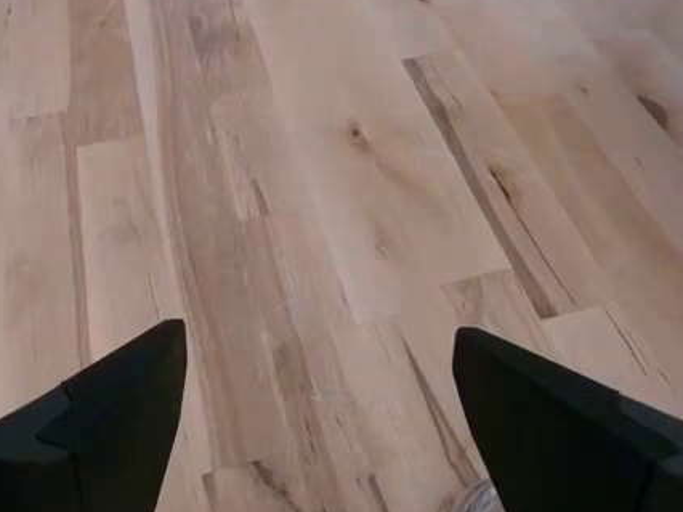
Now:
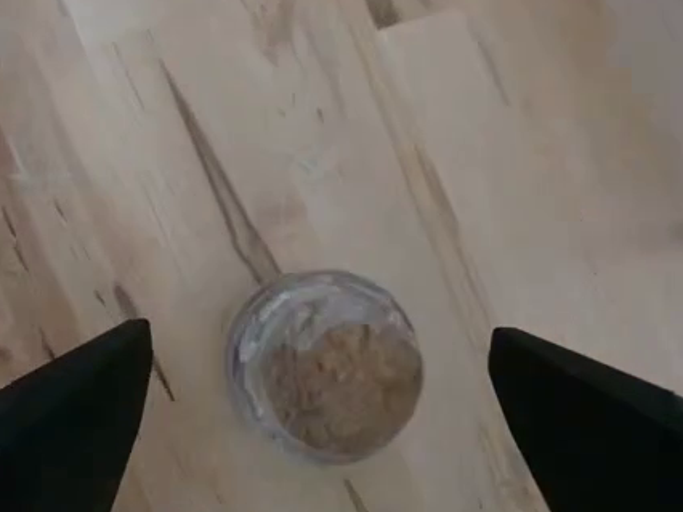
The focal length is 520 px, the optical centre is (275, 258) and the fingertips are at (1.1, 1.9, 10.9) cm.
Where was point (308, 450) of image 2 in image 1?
out of view
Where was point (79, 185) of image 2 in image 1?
[349, 406]
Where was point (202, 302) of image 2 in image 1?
[424, 493]
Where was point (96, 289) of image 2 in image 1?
[357, 476]
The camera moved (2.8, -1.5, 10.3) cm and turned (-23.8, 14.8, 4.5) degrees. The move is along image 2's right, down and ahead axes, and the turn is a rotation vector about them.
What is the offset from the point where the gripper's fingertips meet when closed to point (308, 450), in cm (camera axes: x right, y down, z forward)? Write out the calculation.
In image 1: out of view, so can't triangulate
Estimated depth: about 9.7 cm
Right of the camera = (x - centre x) * depth / focal length = (308 - 275) * 9.7 / 520 = 0.6 cm
Down from the camera = (y - centre y) * depth / focal length = (450 - 258) * 9.7 / 520 = 3.6 cm
Offset = (right, down, depth) - fingertips = (0.6, 3.6, 9.7) - (1.1, 1.9, 10.9) = (-0.5, 1.7, -1.2) cm
Between the fingers? maybe
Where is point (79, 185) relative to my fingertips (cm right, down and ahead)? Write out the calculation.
In image 1: (349, 406)
Lens distortion: small
With the camera's turn undone = (349, 406) rotated by (23.8, -14.8, -4.5) degrees = (214, 184)
Parallax in x = 214 - 79 = 135 px
Pixels from centre = 214 - 275 = -61 px
Depth = (focal length * move right - pixels from centre * move ahead) / parallax = (520 * 2.8 - (-61) * 10.3) / 135 = (1456 - (-628.3)) / 135 = 2084.3 / 135 = 15.4 cm
Right of the camera = (x - centre x) * depth / focal length = (79 - 275) * 15.4 / 520 = -5.8 cm
Down from the camera = (y - centre y) * depth / focal length = (185 - 258) * 15.4 / 520 = -2.2 cm
Offset = (right, down, depth) - fingertips = (-5.8, -2.2, 15.4) - (1.1, 1.9, 10.9) = (-6.9, -4.1, 4.5) cm
Between the fingers? no
